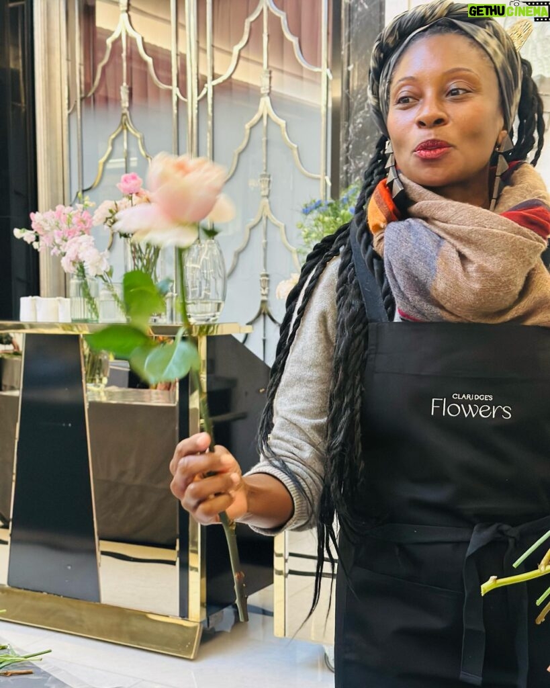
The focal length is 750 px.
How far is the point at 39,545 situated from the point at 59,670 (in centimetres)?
165

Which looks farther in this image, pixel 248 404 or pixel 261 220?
pixel 261 220

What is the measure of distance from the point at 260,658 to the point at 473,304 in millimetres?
1856

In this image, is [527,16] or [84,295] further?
[84,295]

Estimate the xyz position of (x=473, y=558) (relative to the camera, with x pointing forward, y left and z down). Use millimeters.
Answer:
(869, -229, 248)

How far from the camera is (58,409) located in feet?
8.48

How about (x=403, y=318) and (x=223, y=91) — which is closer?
(x=403, y=318)

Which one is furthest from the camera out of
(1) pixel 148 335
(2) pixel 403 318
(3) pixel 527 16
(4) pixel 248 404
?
(4) pixel 248 404

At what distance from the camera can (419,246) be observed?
937 mm

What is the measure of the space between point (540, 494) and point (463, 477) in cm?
9

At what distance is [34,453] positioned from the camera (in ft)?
8.62

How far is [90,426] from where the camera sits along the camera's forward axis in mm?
2541

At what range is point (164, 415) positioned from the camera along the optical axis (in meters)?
2.42

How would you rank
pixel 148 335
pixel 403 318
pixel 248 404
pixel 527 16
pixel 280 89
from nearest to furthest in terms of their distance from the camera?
pixel 148 335, pixel 403 318, pixel 527 16, pixel 248 404, pixel 280 89

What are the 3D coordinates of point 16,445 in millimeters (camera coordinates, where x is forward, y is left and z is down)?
(2662, 916, 358)

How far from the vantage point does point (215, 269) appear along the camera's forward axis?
2451 mm

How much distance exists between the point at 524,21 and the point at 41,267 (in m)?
3.38

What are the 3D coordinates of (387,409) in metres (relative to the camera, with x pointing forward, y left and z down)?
(0.94, -0.14, 0.08)

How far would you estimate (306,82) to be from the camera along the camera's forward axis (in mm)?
3424

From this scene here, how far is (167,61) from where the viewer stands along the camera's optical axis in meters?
3.80

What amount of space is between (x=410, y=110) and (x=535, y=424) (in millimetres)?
420

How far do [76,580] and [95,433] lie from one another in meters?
0.53

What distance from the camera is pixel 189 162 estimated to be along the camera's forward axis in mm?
470
